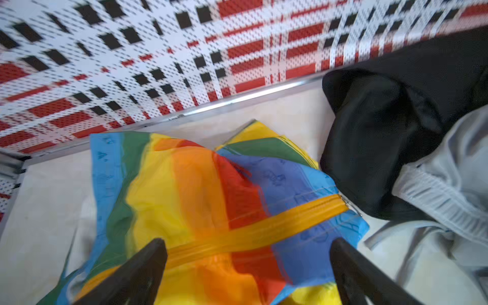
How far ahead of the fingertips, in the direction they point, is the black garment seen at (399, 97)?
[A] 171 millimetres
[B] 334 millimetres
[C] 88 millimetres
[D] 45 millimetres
A
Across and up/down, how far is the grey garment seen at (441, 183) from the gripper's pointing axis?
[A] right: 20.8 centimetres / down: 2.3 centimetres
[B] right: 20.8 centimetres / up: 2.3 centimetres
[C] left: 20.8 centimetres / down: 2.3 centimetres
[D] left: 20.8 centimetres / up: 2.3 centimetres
A
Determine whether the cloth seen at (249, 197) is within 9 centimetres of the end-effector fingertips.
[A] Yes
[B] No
A
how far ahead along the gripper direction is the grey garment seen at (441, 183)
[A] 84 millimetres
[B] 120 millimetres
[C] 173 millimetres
A
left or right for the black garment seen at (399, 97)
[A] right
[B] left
A
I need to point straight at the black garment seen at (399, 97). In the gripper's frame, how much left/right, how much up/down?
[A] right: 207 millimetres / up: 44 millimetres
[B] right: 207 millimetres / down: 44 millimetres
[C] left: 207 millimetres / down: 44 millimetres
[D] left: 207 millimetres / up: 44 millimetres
A
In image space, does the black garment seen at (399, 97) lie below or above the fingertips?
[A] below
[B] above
B
